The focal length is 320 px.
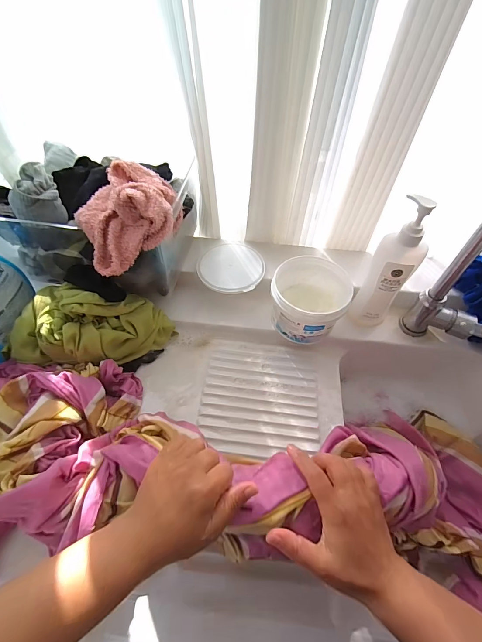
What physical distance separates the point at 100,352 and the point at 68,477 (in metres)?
0.183

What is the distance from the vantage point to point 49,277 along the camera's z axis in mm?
590

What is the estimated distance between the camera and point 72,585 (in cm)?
24.7

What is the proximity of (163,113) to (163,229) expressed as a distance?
47.8 cm

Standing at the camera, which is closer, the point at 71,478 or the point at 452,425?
the point at 71,478

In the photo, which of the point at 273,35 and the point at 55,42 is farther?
the point at 55,42

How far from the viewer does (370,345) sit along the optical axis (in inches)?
25.97

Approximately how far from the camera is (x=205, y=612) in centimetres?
35.1

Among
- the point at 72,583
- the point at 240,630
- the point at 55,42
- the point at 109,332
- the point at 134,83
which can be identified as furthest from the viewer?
the point at 134,83

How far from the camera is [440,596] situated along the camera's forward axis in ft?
0.944

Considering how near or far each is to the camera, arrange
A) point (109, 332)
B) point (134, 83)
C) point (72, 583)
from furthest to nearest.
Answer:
point (134, 83), point (109, 332), point (72, 583)

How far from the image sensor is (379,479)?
38.5 cm

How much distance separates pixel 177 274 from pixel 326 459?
0.388m

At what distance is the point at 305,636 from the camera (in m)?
0.346

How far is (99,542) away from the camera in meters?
0.275

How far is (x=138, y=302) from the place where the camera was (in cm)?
52.4

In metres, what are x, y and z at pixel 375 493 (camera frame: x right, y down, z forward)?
(0.149, 0.191, 0.353)

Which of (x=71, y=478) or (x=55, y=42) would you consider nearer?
(x=71, y=478)

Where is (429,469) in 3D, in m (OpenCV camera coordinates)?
(0.266, 0.211, 0.450)

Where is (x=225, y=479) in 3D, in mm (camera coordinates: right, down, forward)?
(-16, 156, 314)

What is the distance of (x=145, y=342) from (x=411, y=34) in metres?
0.531

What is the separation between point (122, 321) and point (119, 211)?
0.170 metres

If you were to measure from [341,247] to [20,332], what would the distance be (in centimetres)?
59.2
